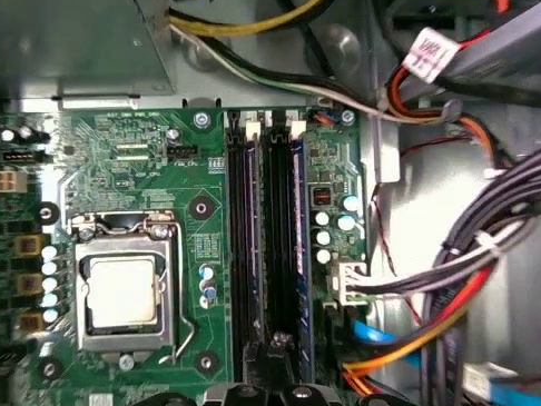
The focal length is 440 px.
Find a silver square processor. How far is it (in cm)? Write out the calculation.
Position in the image: (123, 299)
Endpoints: (122, 256), (122, 326)
Apparent span = 326 - 256 = 70 px
Real span ≈ 3.3 cm
Distance from the camera = focal length * real span / apparent span = 440 * 3.3 / 70 = 20.7 cm
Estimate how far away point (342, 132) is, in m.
0.222
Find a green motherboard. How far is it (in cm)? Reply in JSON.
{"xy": [66, 284], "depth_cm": 20.9}
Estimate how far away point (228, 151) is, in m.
0.216
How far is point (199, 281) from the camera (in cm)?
21.6
